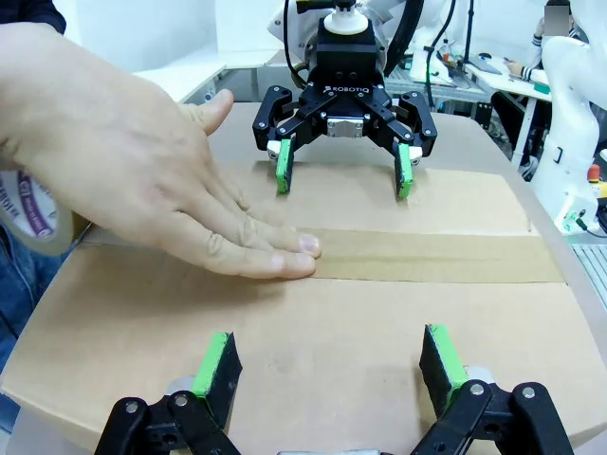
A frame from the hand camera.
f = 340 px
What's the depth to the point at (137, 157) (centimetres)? 14 centimetres.
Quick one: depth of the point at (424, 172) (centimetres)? 29 centimetres.
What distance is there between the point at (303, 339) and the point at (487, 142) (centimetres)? 61 centimetres.
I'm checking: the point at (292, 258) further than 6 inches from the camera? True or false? True.
